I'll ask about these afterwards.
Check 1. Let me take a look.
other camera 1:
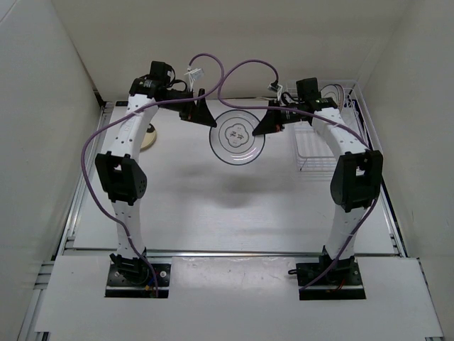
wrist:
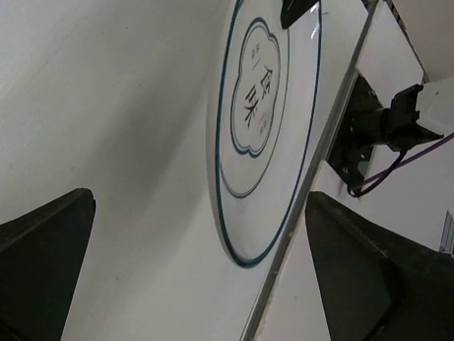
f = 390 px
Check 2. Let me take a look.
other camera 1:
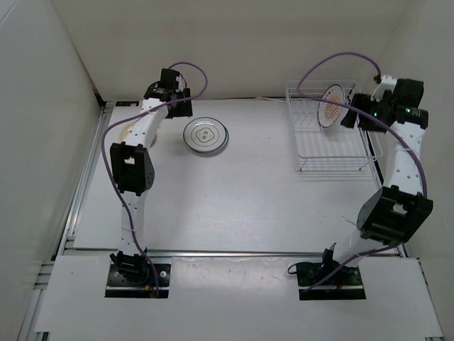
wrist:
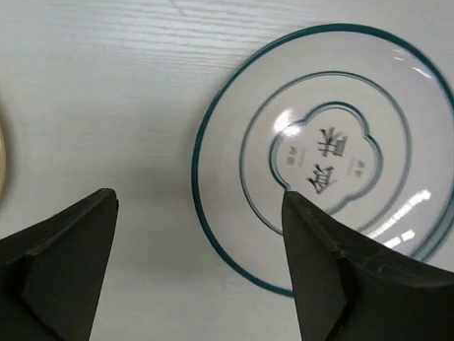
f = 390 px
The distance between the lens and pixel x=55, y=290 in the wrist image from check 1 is 11.7 cm.
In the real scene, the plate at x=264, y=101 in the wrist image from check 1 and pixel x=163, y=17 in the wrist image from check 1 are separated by 27.0 cm, point to point.
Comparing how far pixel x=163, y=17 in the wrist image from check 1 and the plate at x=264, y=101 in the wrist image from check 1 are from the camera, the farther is pixel x=163, y=17 in the wrist image from check 1.
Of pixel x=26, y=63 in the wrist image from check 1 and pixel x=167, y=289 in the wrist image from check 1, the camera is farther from pixel x=167, y=289 in the wrist image from check 1.
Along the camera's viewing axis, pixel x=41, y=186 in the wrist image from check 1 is 34.6 cm out.
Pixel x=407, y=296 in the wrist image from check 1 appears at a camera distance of 7.4 cm.
